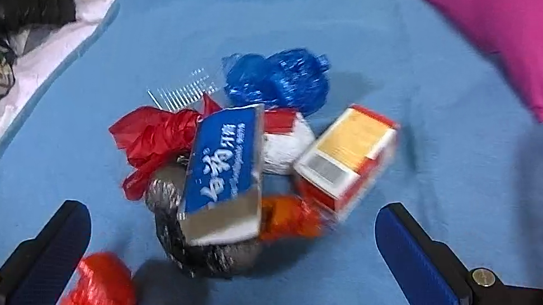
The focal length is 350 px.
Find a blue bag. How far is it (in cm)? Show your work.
Location: (275, 77)
Endpoints: (224, 84), (328, 82)
Size in the image = sqrt((328 - 224)^2 + (84 - 82)^2) = 104 px
Physical size ≈ 10.5 cm
Distance = focal length * physical size / size in the image = 350 * 10.5 / 104 = 35.3 cm
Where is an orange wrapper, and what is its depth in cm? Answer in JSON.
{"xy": [289, 219], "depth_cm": 22.2}
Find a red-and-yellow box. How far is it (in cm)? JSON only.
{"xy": [348, 155], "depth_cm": 24.6}
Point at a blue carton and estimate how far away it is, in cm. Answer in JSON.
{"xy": [225, 177], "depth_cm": 20.1}
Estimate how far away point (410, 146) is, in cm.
29.2
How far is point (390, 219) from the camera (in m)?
0.10
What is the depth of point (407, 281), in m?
0.08
